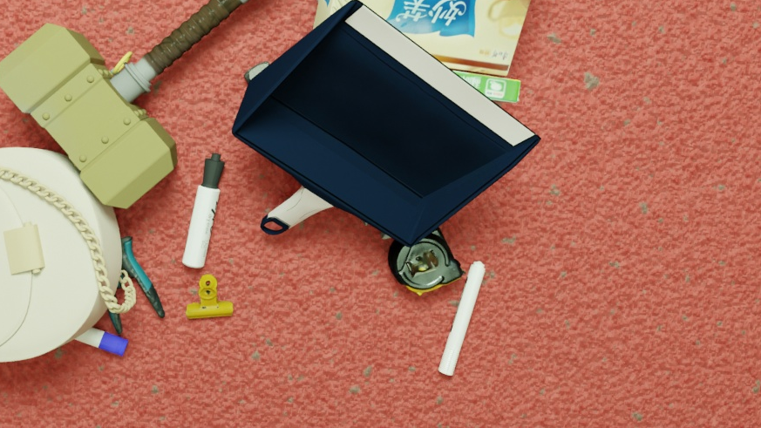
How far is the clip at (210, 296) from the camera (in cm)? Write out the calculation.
Edges: (185, 308), (233, 308)
Actual size: about 5.3 cm
Apparent size = 233 - 185 = 48 px
Focal length: about 800 px
Distance from the camera = focal length * actual size / apparent size = 800 * 5.3 / 48 = 88.3 cm
